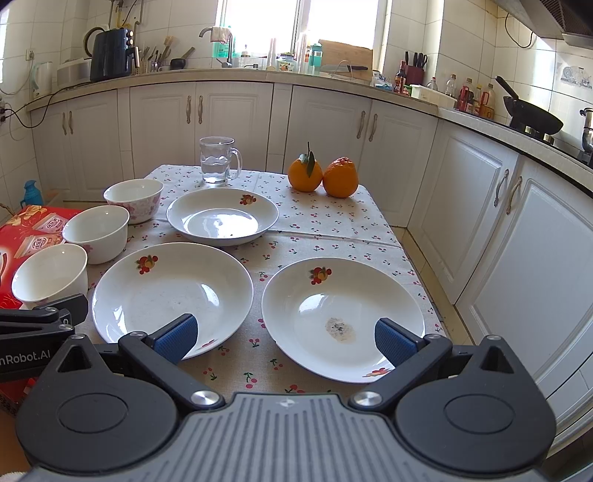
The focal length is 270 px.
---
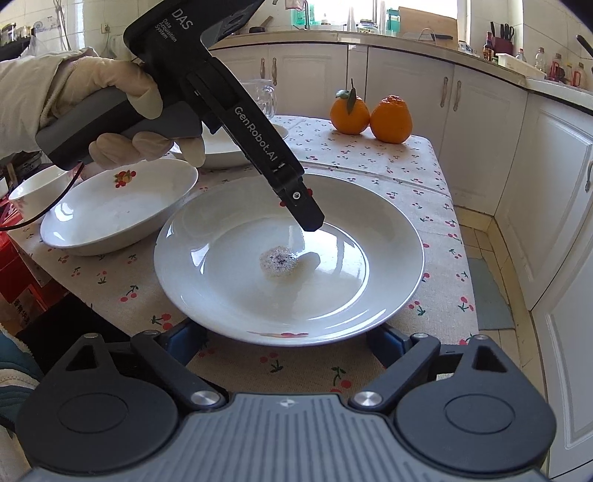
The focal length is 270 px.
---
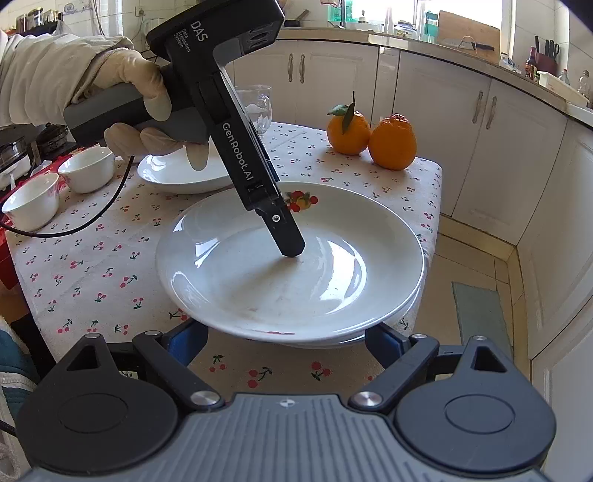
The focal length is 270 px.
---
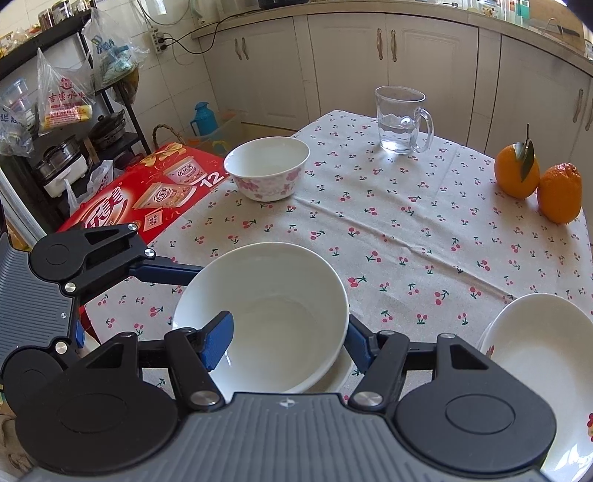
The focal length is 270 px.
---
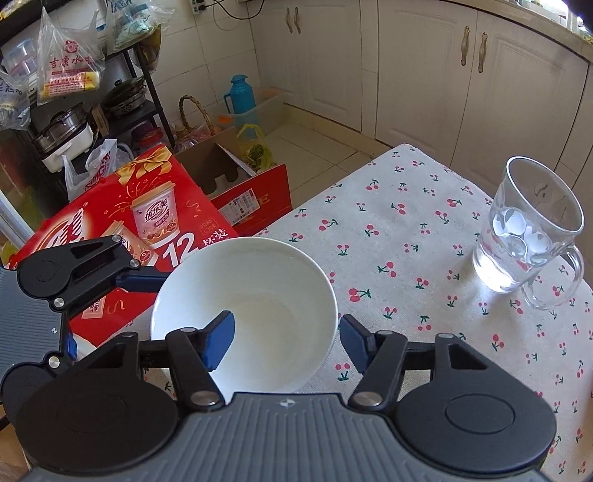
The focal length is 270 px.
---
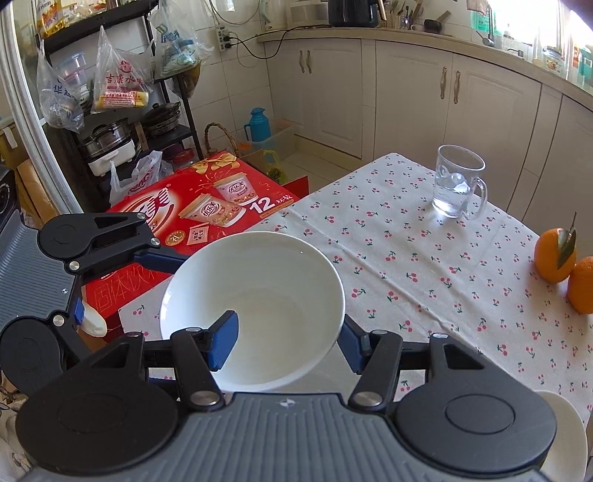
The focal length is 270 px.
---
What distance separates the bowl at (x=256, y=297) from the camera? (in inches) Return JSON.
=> {"estimate_in": 6.9}
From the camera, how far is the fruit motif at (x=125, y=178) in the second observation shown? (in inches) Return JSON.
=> {"estimate_in": 11.9}
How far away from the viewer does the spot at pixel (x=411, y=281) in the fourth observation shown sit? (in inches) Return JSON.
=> {"estimate_in": 10.0}
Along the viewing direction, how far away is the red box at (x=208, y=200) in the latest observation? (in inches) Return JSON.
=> {"estimate_in": 21.0}
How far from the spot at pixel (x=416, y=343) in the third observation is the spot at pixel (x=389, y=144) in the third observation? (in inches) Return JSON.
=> {"estimate_in": 15.1}
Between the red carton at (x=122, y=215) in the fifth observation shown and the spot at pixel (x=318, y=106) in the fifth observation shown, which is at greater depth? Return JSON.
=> {"estimate": "spot at pixel (x=318, y=106) in the fifth observation shown"}
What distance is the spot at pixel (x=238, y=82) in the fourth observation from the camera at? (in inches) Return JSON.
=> {"estimate_in": 58.0}
